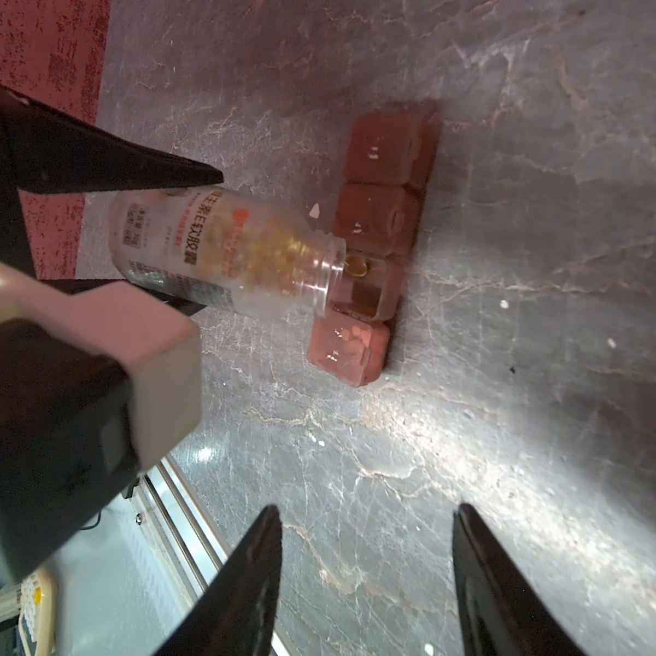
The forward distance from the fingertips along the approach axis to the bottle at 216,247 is 8cm.
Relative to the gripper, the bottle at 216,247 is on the left.
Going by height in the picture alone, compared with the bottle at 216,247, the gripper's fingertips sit lower.
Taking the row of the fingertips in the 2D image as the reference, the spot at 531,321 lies above it.
